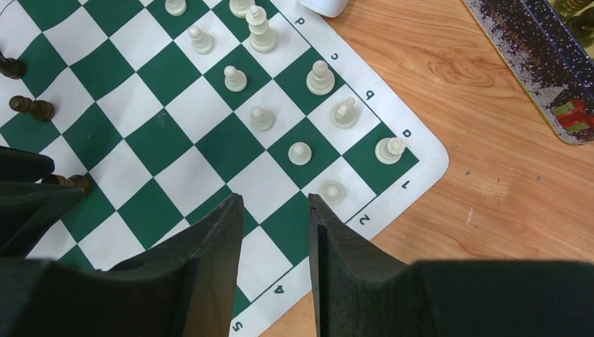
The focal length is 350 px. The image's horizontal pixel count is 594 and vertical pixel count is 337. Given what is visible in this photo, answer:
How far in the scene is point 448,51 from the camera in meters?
0.24

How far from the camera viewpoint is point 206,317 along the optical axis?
8.4 cm

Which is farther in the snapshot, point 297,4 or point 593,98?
point 297,4

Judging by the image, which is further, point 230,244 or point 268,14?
point 268,14

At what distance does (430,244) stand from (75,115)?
27.2cm

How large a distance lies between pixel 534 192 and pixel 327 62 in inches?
6.48

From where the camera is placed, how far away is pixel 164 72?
25.3 cm

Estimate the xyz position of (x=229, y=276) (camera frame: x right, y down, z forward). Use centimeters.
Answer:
(-2.3, 3.6, 11.5)

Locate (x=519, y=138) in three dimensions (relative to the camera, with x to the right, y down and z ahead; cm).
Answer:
(15.1, -2.0, 23.7)

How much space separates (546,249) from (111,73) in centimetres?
32.9

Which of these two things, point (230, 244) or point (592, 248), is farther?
point (592, 248)

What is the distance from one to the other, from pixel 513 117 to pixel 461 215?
7.7cm

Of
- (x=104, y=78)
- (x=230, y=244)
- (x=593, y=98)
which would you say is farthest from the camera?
(x=104, y=78)

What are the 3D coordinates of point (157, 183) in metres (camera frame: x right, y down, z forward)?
(-0.100, 0.011, 0.245)

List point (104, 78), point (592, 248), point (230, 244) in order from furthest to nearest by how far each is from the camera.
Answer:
1. point (104, 78)
2. point (592, 248)
3. point (230, 244)

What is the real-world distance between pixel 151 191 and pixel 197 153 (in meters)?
0.04

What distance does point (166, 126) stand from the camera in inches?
9.82

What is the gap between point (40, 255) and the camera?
0.806 feet

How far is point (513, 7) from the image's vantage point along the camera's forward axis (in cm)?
21.0

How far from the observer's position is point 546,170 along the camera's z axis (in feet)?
0.77

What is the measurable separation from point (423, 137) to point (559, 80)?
84 millimetres

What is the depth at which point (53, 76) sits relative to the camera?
257 millimetres

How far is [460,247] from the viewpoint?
0.23m
